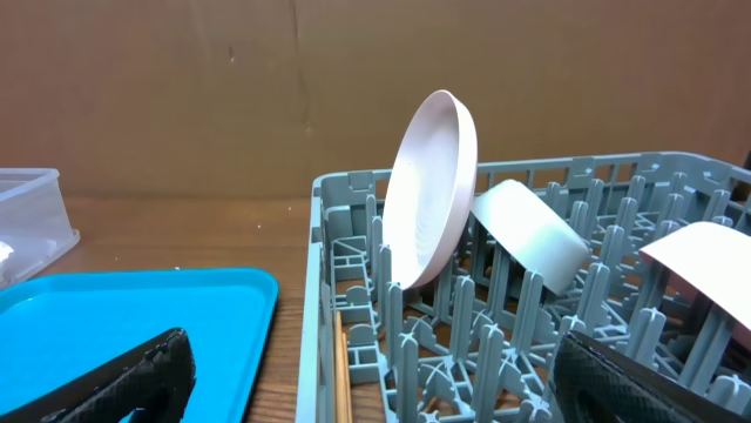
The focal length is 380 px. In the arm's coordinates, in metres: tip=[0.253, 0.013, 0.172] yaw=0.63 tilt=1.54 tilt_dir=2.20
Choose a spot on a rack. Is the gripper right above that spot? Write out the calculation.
Rack: at (319, 270)
Where the gripper would land: below the picture
Offset right in the picture ≈ -0.041 m
Offset up in the picture ≈ 0.156 m
Picture right, in the arm's axes = (cos(yaw), sin(yaw)) = (cos(0.63), sin(0.63)) = (0.808, 0.589)
Picture up, in the arm's axes = (-sin(yaw), cos(yaw)) = (-0.589, 0.808)
Move = offset right * picture right + offset up * picture up = -0.041 * (0.808, 0.589) + 0.156 * (-0.589, 0.808) = (-0.125, 0.102) m
New position = tip + move = (0.253, 0.013) + (-0.125, 0.102) = (0.128, 0.115) m
Length of the move = sqrt((-0.125)^2 + 0.102^2) = 0.161 m
Lined up (within 0.02 m)? 0.161 >= 0.02, so no
